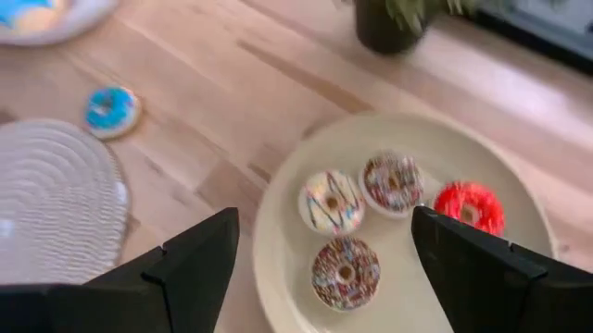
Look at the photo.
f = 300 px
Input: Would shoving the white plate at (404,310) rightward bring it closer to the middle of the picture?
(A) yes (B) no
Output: B
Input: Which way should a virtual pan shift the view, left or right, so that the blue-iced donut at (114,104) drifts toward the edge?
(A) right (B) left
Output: A
